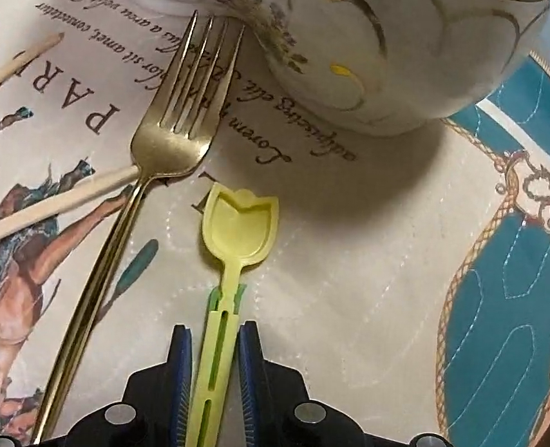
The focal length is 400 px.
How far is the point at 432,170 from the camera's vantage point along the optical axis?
144 millimetres

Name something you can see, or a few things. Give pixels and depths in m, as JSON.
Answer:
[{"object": "floral ceramic holder", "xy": [383, 29], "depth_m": 0.078}, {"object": "gold fork", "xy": [146, 176], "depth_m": 0.129}, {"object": "yellow plastic spoon", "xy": [227, 267], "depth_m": 0.126}]

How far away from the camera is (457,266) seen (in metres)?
0.138

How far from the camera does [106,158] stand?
129 mm

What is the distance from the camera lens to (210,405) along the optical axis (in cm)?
11.7

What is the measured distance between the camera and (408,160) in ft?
0.471

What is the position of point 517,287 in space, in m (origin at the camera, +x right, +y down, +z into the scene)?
(0.101, 0.024, 0.139)

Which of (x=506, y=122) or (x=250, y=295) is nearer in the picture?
(x=250, y=295)

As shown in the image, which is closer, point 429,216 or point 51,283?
point 51,283

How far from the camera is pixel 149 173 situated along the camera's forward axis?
12.9 cm

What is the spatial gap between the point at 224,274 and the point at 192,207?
25 millimetres

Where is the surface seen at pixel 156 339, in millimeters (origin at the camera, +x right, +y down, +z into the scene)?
(-38, 38, 121)

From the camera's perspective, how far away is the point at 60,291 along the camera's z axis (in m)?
0.119

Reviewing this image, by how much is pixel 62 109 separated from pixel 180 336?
0.095 meters

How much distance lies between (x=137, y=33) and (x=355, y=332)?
140mm

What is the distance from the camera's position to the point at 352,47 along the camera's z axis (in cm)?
8.7

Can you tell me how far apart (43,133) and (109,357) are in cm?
8.7
